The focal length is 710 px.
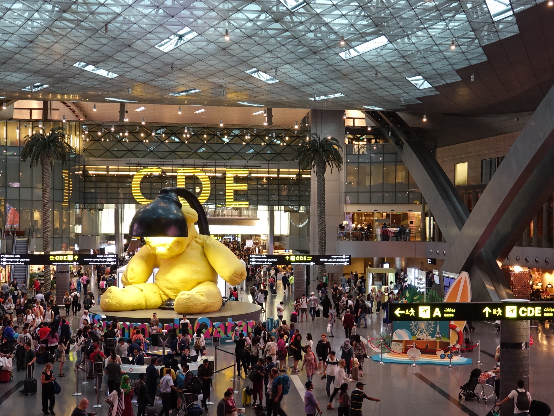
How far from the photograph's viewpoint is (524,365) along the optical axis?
53.0ft

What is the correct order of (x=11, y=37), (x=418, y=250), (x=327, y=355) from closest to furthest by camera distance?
(x=327, y=355) < (x=11, y=37) < (x=418, y=250)

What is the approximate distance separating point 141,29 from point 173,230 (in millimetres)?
6929

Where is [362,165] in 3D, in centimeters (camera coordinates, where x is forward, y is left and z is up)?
(4849, -586, 284)

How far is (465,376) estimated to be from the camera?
19416 millimetres

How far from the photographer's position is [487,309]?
13161 mm

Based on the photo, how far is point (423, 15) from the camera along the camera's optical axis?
2111cm

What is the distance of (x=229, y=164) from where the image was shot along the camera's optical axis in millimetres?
58466

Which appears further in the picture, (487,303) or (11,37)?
(11,37)

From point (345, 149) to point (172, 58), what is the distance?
22.1 m

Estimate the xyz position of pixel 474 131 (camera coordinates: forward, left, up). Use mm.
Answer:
(40343, -11241, 4319)

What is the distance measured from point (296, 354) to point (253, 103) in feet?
66.4

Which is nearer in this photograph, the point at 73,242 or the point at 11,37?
the point at 11,37

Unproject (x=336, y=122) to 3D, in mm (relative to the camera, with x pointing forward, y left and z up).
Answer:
(45030, -3766, 5371)

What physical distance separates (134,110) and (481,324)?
1420 inches

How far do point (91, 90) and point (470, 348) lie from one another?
71.4 ft

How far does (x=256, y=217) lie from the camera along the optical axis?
60.2 metres

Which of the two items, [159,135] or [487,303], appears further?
[159,135]

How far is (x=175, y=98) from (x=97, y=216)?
27.3 m

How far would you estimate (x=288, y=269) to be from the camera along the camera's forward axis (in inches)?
2006

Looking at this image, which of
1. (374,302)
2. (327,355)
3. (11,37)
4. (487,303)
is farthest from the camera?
(374,302)

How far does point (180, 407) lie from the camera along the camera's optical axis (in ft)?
48.6

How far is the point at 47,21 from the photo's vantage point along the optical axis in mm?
22862
